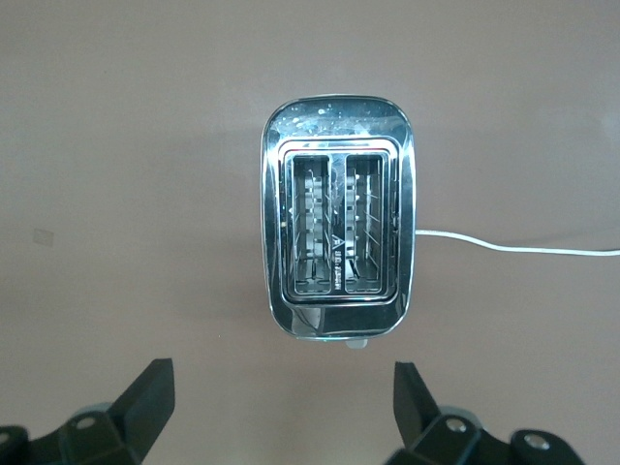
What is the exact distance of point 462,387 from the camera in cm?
60.2

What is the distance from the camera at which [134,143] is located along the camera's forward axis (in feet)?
1.775

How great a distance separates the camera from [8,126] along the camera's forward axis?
53.7 cm

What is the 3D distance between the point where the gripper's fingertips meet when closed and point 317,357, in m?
0.451

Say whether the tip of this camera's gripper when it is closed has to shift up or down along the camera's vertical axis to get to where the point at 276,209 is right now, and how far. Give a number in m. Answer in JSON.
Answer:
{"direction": "up", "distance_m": 0.084}

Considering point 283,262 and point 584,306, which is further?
point 584,306

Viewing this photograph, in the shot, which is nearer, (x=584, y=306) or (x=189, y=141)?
(x=189, y=141)

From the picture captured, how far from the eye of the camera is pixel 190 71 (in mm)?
526

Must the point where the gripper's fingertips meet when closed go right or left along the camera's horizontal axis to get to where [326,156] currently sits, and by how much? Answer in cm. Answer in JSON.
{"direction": "right", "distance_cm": 2.5}

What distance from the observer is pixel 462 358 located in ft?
1.949

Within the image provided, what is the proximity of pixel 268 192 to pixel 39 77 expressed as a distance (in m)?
0.416

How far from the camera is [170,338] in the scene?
58.7 centimetres

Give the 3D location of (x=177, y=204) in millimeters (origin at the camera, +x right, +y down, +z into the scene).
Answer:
(-200, -43, 555)

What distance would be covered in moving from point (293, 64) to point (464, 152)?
0.910ft

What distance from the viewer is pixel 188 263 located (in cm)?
56.9

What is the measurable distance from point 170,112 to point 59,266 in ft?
0.957

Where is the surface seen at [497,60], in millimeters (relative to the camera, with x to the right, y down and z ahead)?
(262, -246, 526)

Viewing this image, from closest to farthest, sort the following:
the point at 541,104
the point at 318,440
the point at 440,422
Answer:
the point at 440,422 → the point at 541,104 → the point at 318,440

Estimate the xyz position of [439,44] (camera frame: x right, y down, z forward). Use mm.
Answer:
(178, -267, 522)

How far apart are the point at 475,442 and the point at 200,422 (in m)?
0.613

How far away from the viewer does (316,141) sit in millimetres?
364

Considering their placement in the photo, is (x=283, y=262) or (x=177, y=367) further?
(x=177, y=367)

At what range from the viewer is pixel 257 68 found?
1.726 feet

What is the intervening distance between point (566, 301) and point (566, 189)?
17.5cm

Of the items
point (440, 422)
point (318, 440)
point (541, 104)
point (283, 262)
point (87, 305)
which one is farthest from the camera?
point (318, 440)

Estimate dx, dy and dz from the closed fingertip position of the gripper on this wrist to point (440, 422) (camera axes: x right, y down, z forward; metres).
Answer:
(0.047, -0.006, -0.057)
